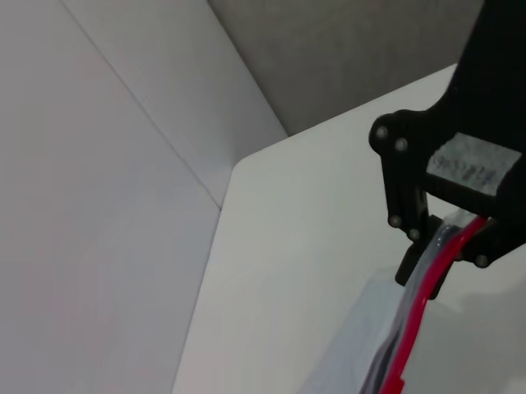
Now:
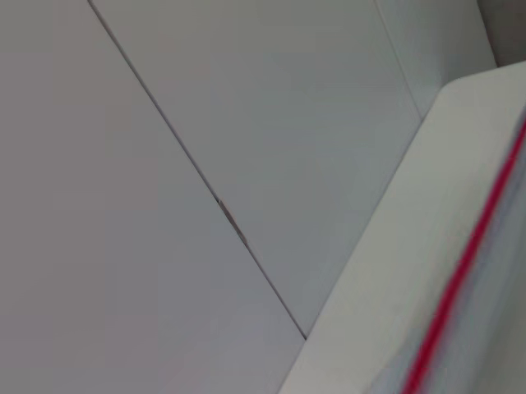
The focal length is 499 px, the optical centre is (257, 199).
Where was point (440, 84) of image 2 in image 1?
[231, 166]
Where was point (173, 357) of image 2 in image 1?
out of view
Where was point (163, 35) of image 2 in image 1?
out of view
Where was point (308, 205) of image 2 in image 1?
[104, 365]
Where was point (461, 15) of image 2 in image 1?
[238, 90]
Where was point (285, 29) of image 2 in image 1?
[25, 169]
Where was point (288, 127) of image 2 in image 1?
[54, 285]
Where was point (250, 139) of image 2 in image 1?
out of view
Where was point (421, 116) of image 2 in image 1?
[220, 205]
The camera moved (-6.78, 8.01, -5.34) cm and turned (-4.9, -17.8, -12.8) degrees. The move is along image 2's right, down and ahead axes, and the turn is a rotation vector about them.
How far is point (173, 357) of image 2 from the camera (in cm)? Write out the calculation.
Match in image 1: out of view, so can't triangulate
Estimated depth ≈ 38.0 cm
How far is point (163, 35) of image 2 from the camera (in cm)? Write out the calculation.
Match in image 1: out of view, so can't triangulate
Estimated depth ≈ 37.9 cm
